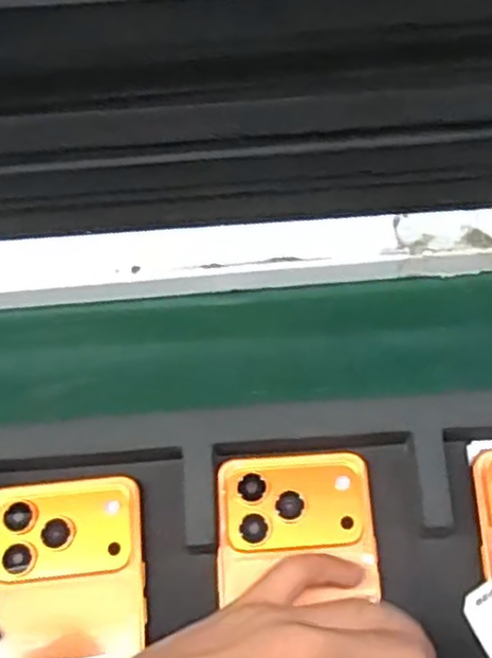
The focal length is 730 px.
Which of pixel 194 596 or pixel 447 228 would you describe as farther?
pixel 447 228

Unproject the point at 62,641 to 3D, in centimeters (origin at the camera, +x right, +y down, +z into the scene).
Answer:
(-8.5, 14.6, 33.5)

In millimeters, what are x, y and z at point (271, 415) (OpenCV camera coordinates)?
(14, 45, 369)

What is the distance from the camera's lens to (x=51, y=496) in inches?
14.34

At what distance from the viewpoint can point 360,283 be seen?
420mm

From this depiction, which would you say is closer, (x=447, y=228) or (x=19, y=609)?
(x=19, y=609)

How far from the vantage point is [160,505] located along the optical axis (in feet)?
1.19

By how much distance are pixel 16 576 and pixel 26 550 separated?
1.3 cm

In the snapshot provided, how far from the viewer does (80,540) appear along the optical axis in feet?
1.16

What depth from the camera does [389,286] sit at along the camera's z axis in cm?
42.0

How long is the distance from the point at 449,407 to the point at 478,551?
7.3 cm

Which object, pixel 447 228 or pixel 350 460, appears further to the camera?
pixel 447 228

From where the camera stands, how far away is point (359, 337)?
40.5 centimetres

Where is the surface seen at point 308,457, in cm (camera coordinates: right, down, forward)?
(3.2, 6.6, 36.5)

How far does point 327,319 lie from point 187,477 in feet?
0.39

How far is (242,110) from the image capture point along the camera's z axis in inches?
14.30

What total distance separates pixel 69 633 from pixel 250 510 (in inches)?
4.00

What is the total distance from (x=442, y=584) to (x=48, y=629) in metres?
0.19

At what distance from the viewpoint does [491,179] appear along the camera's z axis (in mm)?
405

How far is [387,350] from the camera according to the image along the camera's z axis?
1.320 ft

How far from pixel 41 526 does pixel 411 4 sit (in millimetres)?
287
